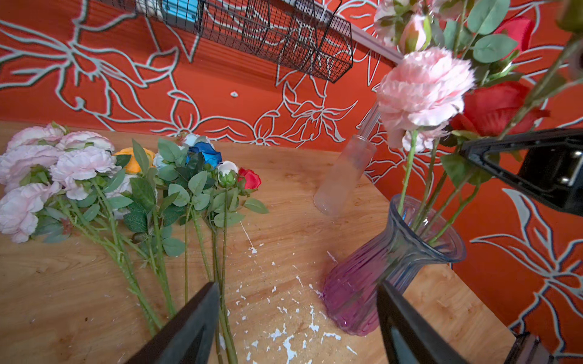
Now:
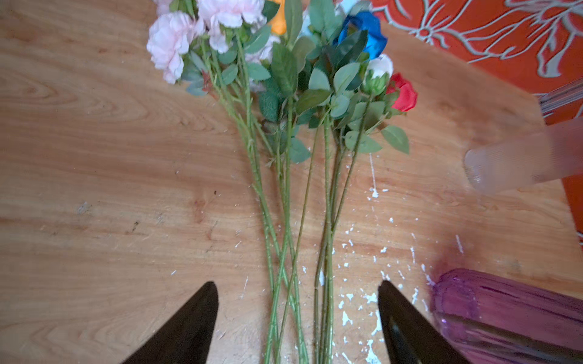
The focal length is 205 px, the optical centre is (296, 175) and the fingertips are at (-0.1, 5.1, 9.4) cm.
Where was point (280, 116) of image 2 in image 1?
[148, 225]
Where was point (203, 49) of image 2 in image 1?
[61, 203]
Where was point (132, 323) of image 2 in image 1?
out of view
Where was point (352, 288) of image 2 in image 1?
[255, 336]
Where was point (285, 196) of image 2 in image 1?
[165, 286]
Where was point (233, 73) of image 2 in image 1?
[95, 210]
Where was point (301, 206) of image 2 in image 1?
[184, 289]
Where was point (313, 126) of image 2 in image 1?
[183, 223]
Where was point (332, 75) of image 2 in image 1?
[187, 184]
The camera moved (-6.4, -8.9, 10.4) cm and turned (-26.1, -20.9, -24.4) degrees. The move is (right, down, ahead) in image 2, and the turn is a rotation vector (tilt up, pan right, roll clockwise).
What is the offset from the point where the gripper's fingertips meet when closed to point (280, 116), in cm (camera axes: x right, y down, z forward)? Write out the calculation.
Same point in image 1: (148, 225)
Lens distortion: small
Without the rotation = (148, 225) rotated by (26.1, 20.9, 24.4) degrees = (248, 87)
Parallax in x = 248 - 280 = -32 px
Pixels from centre = 248 - 296 = -48 px
Depth = (focal length × move right - pixels from centre × move ahead) / parallax = (205 × (-6.4) - (-48) × 10.4) / (-32) = (-1312 - (-499.2)) / (-32) = -812.8 / (-32) = 25.4 cm
Right of the camera ≈ -2.0 cm
Down from the camera ≈ -6.8 cm
Offset = (right, down, depth) - fingertips = (-2.0, -6.8, 25.4) - (-0.1, 5.1, 9.4) = (-1.9, -11.9, 16.0) cm
Between the fingers? no
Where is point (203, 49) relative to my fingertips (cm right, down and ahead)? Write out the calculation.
Same point in image 1: (61, 203)
Lens distortion: small
Without the rotation = (61, 203) rotated by (26.1, 20.9, 24.4) degrees = (194, 41)
Parallax in x = 194 - 203 = -9 px, too small to triangulate
Depth by eye ≈ 23.8 cm
Right of the camera ≈ -10.8 cm
Down from the camera ≈ -13.7 cm
Offset = (right, down, depth) - fingertips = (-10.8, -13.7, 23.8) - (-0.1, 5.1, 9.4) = (-10.7, -18.8, 14.4) cm
Between the fingers? no
